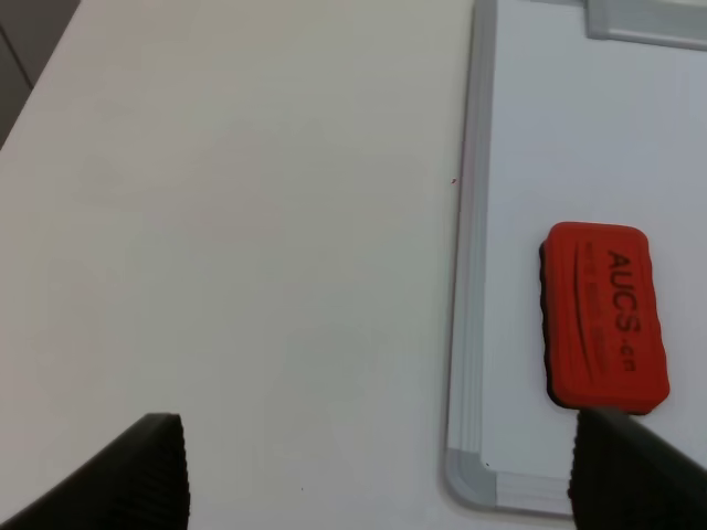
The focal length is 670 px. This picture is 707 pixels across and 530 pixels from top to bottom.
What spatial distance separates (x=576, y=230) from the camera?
0.385m

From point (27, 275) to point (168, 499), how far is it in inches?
12.33

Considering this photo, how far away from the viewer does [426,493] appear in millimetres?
323

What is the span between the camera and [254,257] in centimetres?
38.5

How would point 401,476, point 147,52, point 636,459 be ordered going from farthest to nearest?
point 147,52 → point 401,476 → point 636,459

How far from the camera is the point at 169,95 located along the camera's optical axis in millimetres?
445

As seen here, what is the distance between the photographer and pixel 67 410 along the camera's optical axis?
13.04 inches

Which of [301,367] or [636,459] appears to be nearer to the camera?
[636,459]

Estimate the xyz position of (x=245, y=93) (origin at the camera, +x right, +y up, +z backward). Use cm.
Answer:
(-7.7, 11.8, -45.1)

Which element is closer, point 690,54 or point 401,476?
point 401,476

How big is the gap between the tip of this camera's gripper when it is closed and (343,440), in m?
0.217

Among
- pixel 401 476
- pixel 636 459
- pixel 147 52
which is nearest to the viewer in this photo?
pixel 636 459

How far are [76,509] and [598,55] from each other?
1.614 feet

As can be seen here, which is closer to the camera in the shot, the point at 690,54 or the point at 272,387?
the point at 272,387

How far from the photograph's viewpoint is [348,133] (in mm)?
439

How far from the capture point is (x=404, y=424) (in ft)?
1.114

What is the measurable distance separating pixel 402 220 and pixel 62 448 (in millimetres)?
220

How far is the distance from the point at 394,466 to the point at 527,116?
0.836 ft

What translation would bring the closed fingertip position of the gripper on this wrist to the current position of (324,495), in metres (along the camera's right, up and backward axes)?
(-0.020, -0.077, -0.194)

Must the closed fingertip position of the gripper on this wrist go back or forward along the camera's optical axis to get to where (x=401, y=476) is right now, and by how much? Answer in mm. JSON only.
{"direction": "forward", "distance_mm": 202}

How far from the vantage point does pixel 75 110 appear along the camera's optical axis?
0.432 meters

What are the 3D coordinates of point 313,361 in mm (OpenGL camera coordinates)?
(-25, -49, -354)

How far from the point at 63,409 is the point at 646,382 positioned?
0.949 ft

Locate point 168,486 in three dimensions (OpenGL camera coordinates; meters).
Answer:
(-0.028, -0.032, -0.099)

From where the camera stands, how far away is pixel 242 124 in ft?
1.434

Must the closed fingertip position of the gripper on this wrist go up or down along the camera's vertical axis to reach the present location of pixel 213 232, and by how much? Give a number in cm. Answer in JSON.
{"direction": "up", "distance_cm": 5.2}

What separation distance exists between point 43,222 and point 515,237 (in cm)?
27.5
